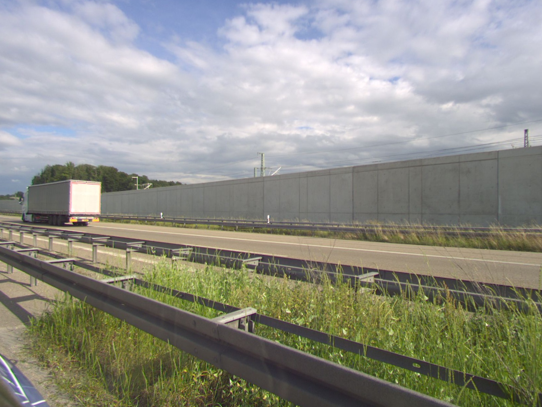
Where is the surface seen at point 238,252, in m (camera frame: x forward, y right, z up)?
(12.92, -1.20, -1.77)

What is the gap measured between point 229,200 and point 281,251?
981 inches

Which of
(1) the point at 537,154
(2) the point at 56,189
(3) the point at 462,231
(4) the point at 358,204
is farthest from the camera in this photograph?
(2) the point at 56,189

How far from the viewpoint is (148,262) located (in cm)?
1000

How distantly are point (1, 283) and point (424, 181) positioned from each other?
23.1 m

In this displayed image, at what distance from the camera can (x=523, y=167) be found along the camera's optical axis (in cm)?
1950

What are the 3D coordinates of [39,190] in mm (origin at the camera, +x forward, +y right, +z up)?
(36165, -23899, 1256)

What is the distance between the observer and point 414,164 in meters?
23.8

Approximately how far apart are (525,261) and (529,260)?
1.29 ft

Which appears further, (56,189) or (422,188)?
(56,189)

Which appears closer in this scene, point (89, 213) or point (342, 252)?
point (342, 252)

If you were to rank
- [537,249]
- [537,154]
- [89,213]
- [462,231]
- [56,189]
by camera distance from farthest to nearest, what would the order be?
[56,189]
[89,213]
[537,154]
[462,231]
[537,249]

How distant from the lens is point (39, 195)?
36.3 m

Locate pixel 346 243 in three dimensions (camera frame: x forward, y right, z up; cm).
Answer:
(1758, 393, -202)

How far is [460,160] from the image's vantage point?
21818 millimetres

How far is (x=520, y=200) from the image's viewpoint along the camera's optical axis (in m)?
19.6

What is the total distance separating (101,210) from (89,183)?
7.88 ft

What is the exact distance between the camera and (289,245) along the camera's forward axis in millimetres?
15714

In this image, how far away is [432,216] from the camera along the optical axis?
75.2ft

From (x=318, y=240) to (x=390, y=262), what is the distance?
9.51m

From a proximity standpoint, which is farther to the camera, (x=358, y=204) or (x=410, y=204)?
(x=358, y=204)

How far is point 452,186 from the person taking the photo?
2214 centimetres

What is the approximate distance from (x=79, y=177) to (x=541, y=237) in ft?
103
